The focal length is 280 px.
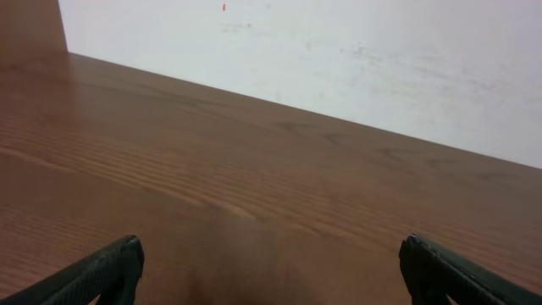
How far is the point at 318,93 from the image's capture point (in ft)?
1.896

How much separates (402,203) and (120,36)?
62.7 cm

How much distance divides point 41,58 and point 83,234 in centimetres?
50.5

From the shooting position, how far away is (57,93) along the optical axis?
0.456 m

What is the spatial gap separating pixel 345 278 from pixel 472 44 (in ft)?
1.593

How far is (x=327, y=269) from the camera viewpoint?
0.914 feet

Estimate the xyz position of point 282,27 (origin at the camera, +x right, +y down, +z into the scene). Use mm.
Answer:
(18, -240, 523)

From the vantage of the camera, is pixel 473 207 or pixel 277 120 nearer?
pixel 473 207

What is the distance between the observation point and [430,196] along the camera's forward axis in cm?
42.8

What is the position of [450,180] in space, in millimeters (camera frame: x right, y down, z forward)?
(312, 48, 479)

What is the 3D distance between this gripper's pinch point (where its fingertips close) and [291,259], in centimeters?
20.1

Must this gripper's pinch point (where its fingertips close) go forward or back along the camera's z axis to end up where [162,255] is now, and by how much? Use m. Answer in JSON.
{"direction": "forward", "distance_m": 0.160}

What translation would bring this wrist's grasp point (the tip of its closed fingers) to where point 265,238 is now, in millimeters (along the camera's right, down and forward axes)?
(-7, 58, 201)

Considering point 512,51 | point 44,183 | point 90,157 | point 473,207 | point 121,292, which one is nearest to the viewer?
point 121,292

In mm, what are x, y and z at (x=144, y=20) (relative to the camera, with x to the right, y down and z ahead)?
(-260, -268, 552)

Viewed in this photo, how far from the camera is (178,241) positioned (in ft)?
0.888

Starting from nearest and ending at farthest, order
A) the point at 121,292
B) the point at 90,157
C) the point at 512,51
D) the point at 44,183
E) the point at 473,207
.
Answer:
1. the point at 121,292
2. the point at 44,183
3. the point at 90,157
4. the point at 473,207
5. the point at 512,51

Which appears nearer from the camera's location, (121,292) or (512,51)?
(121,292)

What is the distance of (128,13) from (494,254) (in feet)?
2.408

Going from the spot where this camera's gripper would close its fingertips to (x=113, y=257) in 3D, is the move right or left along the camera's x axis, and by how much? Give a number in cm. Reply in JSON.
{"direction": "left", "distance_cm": 4.5}

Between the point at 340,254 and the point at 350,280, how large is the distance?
1.19 inches

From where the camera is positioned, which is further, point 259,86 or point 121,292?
point 259,86

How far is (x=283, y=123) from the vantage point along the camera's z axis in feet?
1.741

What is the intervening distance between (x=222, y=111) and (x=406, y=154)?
1.184ft

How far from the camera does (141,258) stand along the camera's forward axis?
9.7 centimetres

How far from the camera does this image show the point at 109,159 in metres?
0.348

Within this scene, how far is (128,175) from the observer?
33.1 cm
